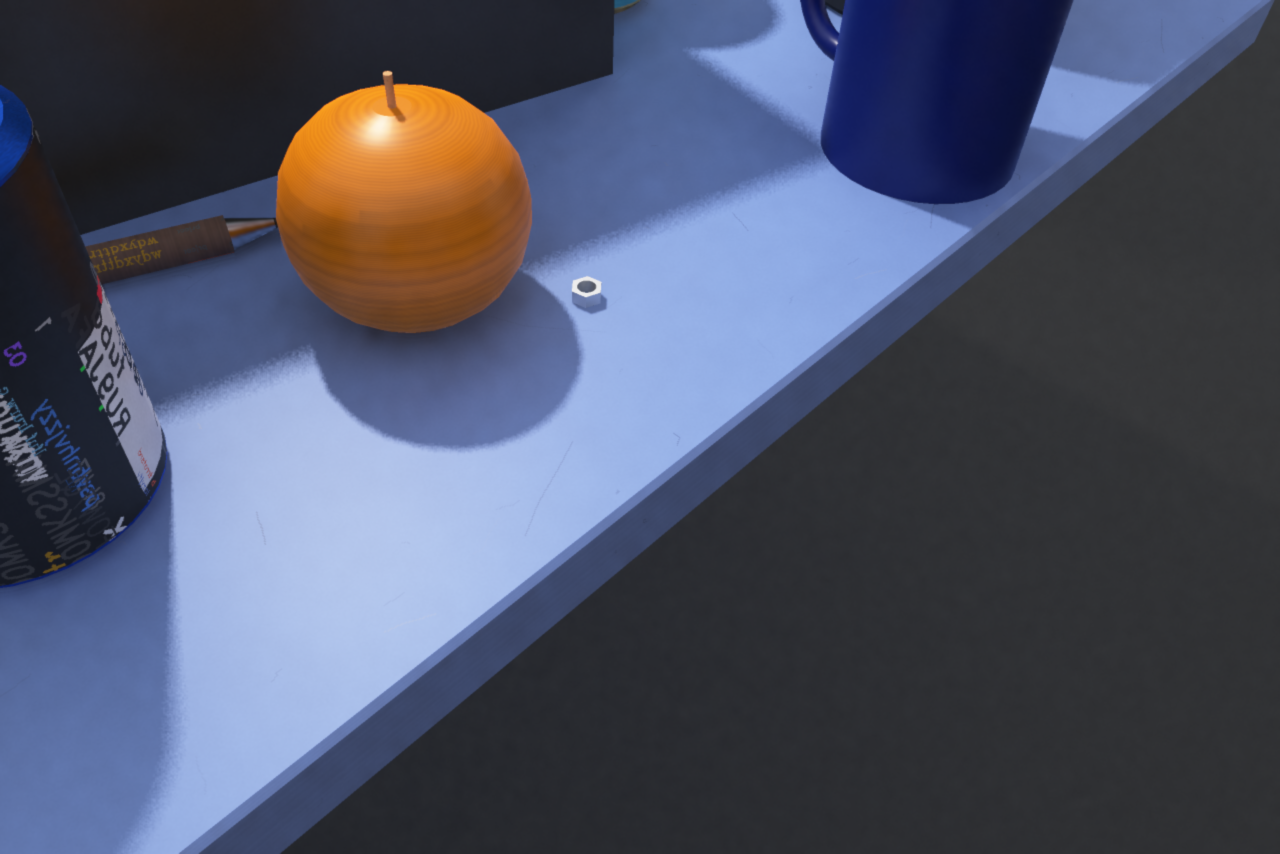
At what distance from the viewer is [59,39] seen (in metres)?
0.329

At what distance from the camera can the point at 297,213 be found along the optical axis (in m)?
0.300

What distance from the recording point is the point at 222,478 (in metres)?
0.298

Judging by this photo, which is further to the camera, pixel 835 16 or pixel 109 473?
pixel 835 16

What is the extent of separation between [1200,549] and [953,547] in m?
0.264

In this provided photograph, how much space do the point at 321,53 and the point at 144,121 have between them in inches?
2.60

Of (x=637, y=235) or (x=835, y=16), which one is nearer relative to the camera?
(x=637, y=235)

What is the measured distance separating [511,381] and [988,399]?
3.370 feet

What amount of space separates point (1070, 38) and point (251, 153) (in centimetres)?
38.1

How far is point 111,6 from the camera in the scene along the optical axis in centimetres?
33.1

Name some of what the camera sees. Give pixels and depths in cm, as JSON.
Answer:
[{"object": "nut", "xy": [586, 287], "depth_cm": 36.0}]

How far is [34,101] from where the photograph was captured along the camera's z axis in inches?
13.21

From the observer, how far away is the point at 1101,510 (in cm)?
113.8

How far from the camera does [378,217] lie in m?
0.292

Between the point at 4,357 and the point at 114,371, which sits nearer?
the point at 4,357

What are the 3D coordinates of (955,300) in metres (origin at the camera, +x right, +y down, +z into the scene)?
(0.413, -0.166, 1.376)

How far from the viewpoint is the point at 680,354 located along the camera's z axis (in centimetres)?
34.1

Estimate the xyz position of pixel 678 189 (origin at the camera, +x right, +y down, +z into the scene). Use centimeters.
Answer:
(1.5, -9.2, 40.6)
